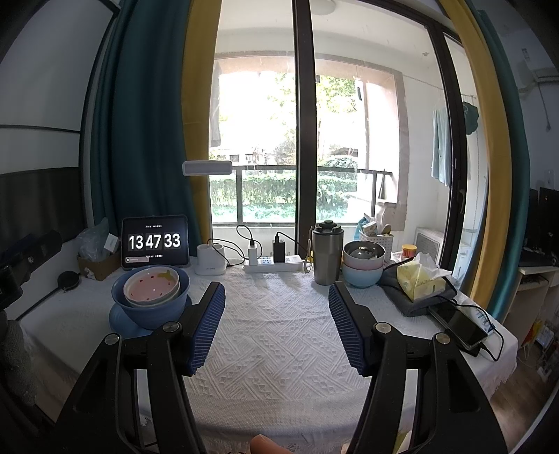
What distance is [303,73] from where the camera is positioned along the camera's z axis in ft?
2.214

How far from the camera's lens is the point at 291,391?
249 mm

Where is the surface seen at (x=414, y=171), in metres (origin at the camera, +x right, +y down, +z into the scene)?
(1.576, -0.646, 2.044)

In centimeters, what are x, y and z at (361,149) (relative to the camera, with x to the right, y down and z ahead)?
(91.7, -85.2, 209.3)

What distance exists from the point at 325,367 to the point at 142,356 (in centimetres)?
32.2

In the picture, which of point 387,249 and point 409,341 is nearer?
point 409,341

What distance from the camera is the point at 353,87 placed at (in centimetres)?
187.1

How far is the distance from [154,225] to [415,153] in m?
2.557

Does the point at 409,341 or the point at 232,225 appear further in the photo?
the point at 232,225

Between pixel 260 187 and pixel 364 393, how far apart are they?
212.9 centimetres

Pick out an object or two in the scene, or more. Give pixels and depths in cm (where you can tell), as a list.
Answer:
- tablet clock (154, 242): 64.0 cm
- tissue pack (421, 281): 39.9 cm
- power strip (273, 265): 66.8 cm
- steel tumbler (327, 253): 55.4 cm
- phone (459, 327)

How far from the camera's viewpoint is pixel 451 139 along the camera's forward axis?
30.27 inches

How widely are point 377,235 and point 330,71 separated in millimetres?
2119

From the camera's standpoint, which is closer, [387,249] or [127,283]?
[127,283]

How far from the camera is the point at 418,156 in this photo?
1.993m

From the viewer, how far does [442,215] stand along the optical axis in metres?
2.038

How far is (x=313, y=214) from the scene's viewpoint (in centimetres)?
80.6

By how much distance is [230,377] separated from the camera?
274 mm
